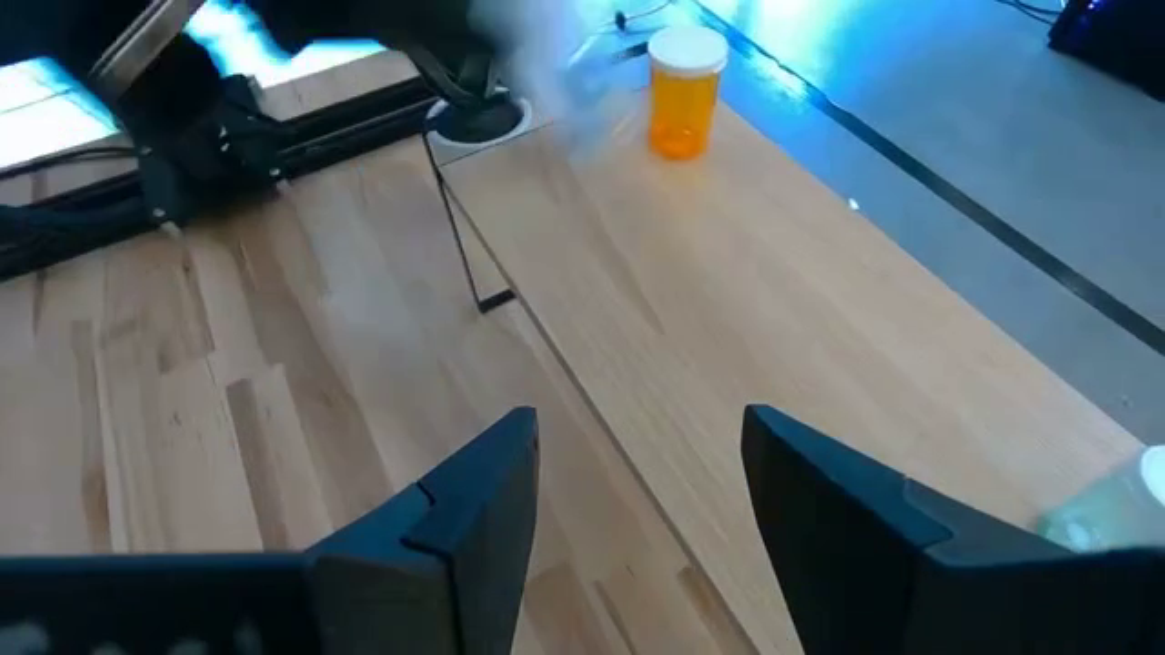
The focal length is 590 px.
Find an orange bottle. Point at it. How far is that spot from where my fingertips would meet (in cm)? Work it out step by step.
Where the fingertips would meet: pixel (648, 430), depth: about 10.9 cm
Orange bottle: pixel (685, 95), depth: about 33.9 cm
Forward = object depth - fingertip depth = 33.9 - 10.9 = 23.0 cm
Right of the fingertips: about 4.4 cm
Down from the fingertips: about -15.3 cm
Straight-line distance = sqrt(forward^2 + right^2 + down^2) = sqrt(23.0^2 + 4.4^2 + (-15.3)^2) = 28.0 cm
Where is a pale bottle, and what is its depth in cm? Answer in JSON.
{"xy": [1114, 506], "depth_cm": 19.9}
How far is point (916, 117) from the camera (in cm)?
202.0
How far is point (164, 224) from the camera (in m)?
0.546
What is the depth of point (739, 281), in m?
0.315
